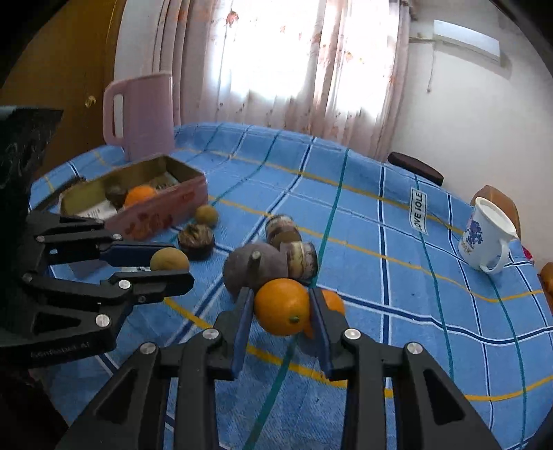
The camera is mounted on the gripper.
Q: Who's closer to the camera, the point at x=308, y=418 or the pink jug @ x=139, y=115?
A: the point at x=308, y=418
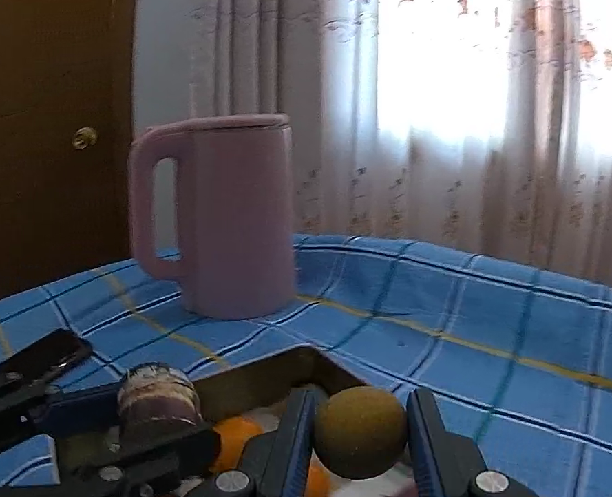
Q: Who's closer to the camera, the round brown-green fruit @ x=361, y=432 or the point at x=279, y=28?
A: the round brown-green fruit @ x=361, y=432
